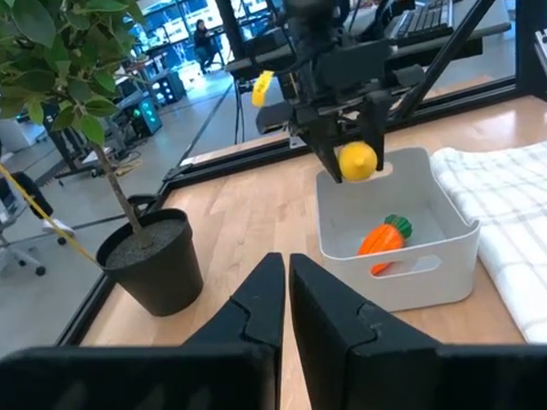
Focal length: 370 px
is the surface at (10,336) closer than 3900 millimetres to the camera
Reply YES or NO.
YES

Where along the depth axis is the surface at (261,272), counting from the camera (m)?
roughly 0.091 metres

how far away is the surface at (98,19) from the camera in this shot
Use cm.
roughly 32.3 centimetres

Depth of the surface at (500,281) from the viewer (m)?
roughly 0.340 metres

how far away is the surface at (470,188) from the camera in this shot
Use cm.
roughly 45.8 centimetres

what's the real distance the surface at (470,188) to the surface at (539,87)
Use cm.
roughly 35.4 centimetres

